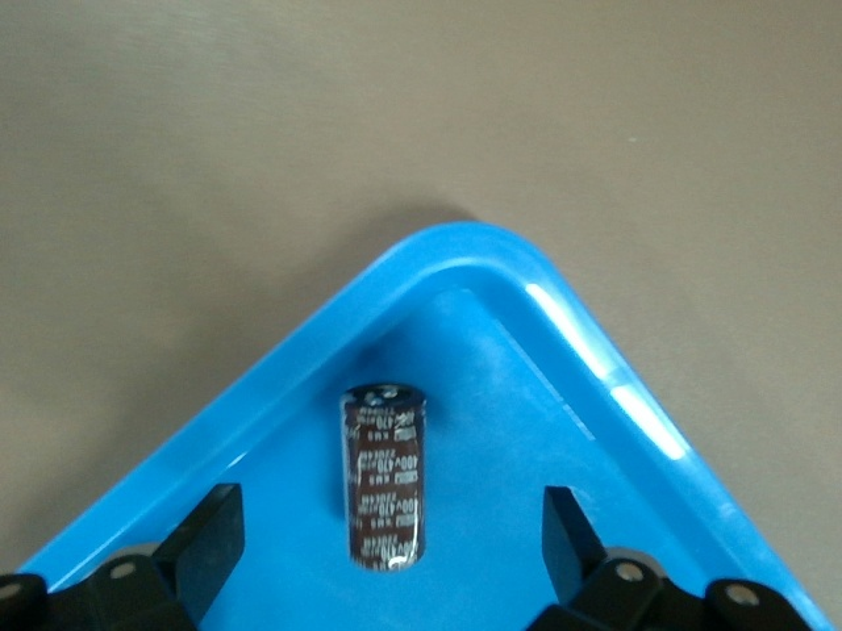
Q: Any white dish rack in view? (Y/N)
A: N
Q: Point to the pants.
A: not found
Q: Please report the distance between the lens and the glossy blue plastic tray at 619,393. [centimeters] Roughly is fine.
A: around 17 centimeters
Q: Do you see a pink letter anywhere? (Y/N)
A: N
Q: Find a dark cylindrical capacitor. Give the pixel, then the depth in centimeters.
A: 386,475, 17 centimeters
